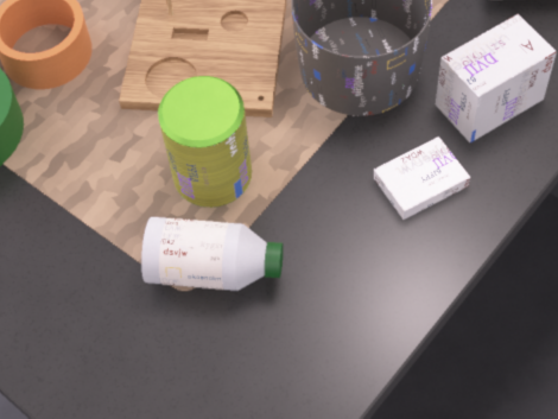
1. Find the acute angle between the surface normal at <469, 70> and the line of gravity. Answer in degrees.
0°.
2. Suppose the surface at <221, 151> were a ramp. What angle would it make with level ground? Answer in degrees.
90°.
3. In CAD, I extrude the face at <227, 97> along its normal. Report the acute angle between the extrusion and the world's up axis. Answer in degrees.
0°.
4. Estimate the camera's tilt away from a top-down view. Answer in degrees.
30°.
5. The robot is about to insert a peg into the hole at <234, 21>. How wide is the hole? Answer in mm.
28 millimetres.
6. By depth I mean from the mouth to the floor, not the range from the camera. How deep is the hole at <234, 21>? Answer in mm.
6 millimetres.
